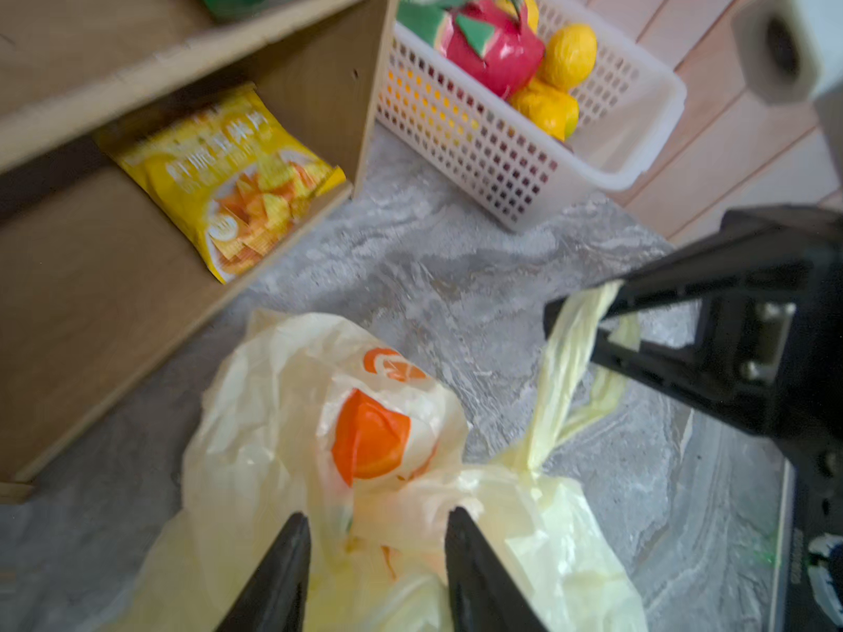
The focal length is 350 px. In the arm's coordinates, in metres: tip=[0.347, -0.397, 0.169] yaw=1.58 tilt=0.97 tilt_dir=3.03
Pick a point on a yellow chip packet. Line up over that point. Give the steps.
Yellow chip packet: pixel (226, 172)
Going straight down, the gripper lands at: (329, 531)
Gap right in the image: about -0.096 m
Gap up in the image: about 0.227 m
Image right, in the arm's axes = (cos(yaw), sin(yaw)) = (cos(1.58), sin(1.58)) = (-0.009, 1.000)
Image up, in the arm's axes = (-sin(yaw), cos(yaw)) = (-1.000, -0.009)
Move = gap right * image right + gap up * image up = -0.096 * (-0.009, 1.000) + 0.227 * (-1.000, -0.009) = (-0.226, -0.098) m
Target = tip + move = (0.347, -0.397) + (-0.226, -0.098) = (0.121, -0.495) m
Distance to move = sqrt((-0.226)^2 + (-0.098)^2) = 0.246 m
Lined up before moving (within 0.02 m)? 0.246 >= 0.02, so no
